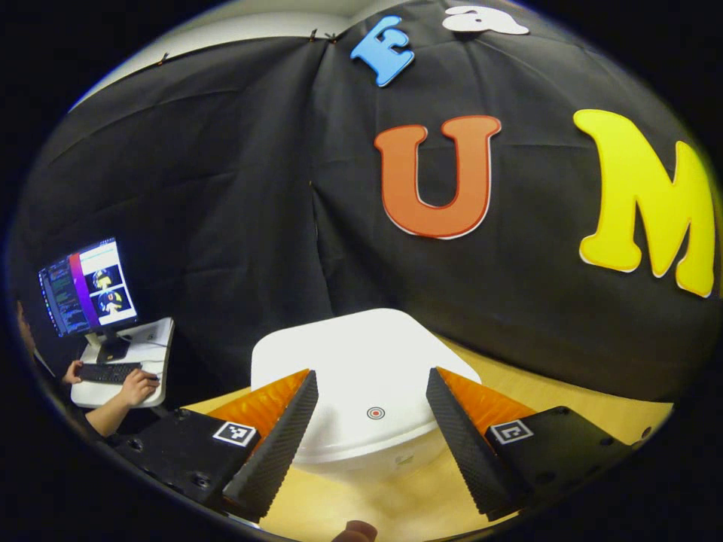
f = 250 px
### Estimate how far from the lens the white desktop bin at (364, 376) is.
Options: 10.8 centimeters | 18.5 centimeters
18.5 centimeters

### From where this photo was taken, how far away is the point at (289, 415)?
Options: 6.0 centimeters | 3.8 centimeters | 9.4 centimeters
9.4 centimeters

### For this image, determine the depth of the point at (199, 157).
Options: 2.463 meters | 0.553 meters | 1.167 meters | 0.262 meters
0.553 meters

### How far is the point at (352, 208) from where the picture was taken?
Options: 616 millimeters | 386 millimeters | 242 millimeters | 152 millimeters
616 millimeters

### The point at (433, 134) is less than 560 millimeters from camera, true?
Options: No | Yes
Yes

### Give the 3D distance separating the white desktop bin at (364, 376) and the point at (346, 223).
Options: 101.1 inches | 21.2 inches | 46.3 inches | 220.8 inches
21.2 inches

